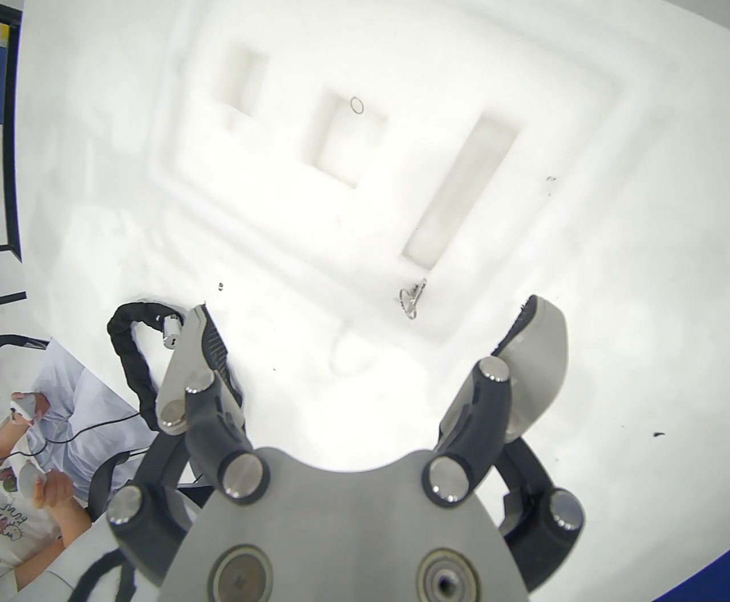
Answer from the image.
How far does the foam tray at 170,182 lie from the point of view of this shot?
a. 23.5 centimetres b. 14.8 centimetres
a
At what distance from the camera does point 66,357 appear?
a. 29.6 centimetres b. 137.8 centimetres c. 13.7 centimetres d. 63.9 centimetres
d
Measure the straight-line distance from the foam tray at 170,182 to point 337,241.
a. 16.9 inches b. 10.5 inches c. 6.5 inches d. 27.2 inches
c
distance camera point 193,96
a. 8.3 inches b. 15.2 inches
a
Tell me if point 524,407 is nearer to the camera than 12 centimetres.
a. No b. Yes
b
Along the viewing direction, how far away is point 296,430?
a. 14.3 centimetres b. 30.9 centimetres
b
